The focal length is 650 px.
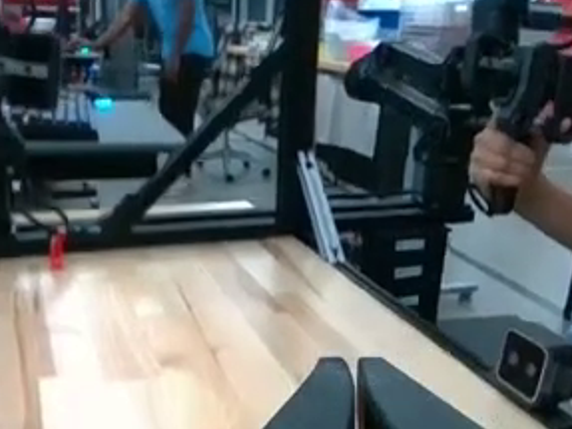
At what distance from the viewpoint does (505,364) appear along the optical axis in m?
0.48

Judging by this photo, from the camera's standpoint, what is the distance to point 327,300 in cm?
60.3

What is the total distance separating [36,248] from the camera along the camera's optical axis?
0.70 m

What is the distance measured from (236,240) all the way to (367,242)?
193 mm

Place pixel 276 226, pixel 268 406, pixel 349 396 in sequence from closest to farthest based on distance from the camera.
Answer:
pixel 349 396 → pixel 268 406 → pixel 276 226

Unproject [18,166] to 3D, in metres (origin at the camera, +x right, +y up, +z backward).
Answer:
(-0.284, 0.050, -0.695)

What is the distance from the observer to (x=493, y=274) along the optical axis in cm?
296.8

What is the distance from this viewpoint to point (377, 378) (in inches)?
3.68

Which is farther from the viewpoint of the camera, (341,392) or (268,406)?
(268,406)

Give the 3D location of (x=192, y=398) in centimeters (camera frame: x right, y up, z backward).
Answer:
(-6.4, -12.5, -43.3)

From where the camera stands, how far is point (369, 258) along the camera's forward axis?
874 millimetres

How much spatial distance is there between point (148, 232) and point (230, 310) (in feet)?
0.69

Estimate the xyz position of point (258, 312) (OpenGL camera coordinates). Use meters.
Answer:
(-0.025, -0.087, -0.569)

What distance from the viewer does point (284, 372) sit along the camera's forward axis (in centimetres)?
47.0

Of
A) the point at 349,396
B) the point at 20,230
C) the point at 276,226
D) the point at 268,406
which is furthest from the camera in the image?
the point at 276,226

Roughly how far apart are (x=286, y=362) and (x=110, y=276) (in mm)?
229

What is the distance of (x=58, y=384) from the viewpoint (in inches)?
17.39

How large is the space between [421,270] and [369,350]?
1.369 ft

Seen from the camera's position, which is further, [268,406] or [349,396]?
[268,406]

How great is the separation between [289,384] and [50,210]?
0.40 meters

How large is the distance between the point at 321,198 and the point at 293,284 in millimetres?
163

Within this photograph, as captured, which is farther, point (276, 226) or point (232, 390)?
point (276, 226)

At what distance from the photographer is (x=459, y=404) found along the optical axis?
17.13 inches
